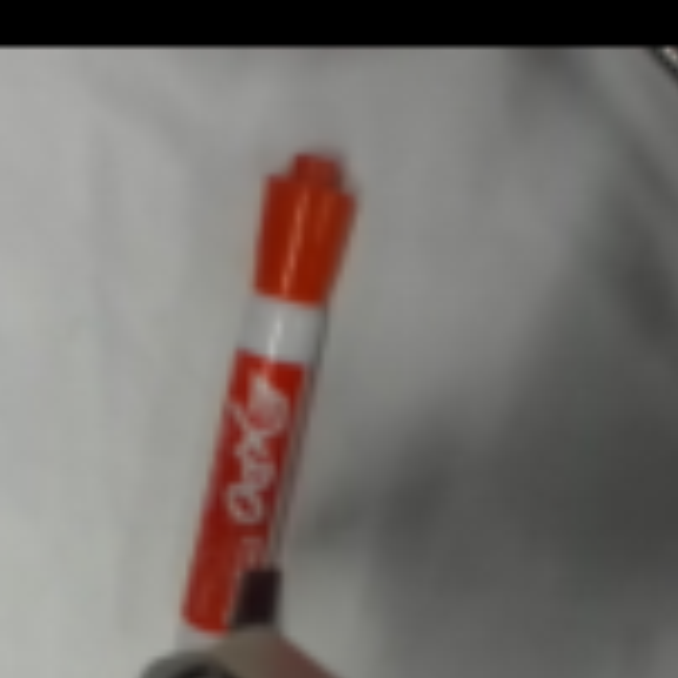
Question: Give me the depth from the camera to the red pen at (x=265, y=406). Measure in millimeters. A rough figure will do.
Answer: That's 169 millimetres.

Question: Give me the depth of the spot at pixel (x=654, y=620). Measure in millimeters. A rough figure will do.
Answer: That's 187 millimetres.

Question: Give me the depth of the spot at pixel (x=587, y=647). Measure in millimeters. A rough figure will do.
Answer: That's 188 millimetres.

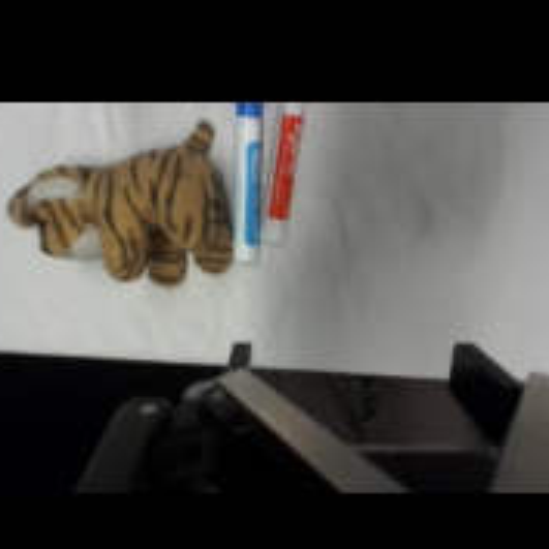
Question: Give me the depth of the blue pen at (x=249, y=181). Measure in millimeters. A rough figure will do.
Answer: That's 264 millimetres.

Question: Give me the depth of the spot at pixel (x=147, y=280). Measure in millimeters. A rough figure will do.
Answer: That's 299 millimetres.

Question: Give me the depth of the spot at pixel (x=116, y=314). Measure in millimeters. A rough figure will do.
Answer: That's 310 millimetres.

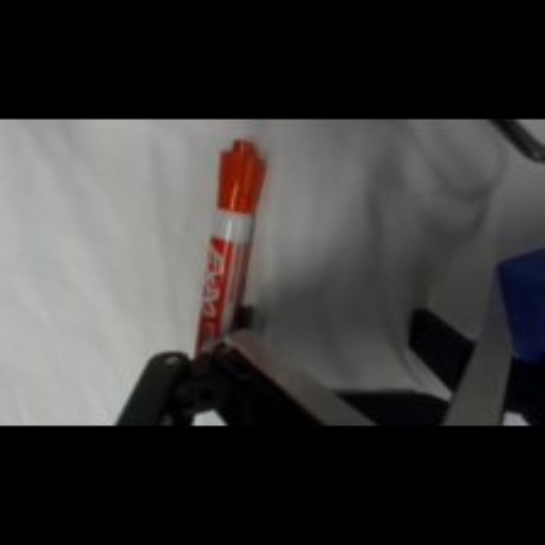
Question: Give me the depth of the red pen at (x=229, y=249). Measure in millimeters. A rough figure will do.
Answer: That's 127 millimetres.

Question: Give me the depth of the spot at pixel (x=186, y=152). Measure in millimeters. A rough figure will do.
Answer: That's 126 millimetres.

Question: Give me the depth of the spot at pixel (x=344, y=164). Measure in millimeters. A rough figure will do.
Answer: That's 126 millimetres.

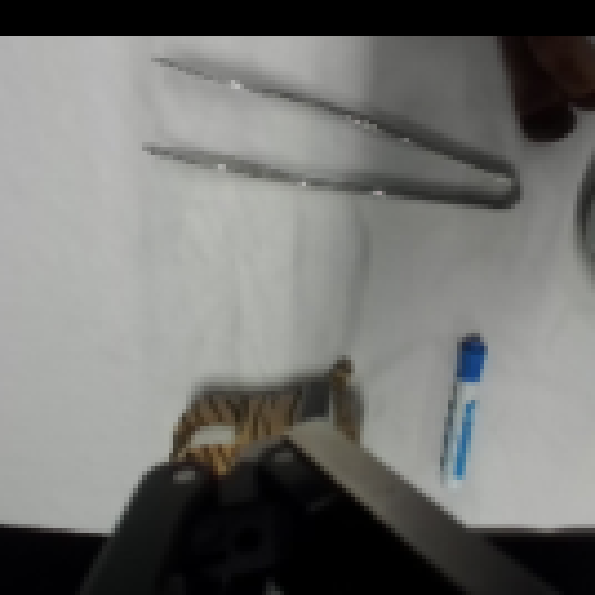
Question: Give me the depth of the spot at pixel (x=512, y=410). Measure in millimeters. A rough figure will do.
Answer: That's 392 millimetres.

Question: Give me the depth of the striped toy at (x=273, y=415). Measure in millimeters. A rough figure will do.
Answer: That's 373 millimetres.

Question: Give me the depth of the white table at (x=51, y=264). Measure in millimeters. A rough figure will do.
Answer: That's 404 millimetres.

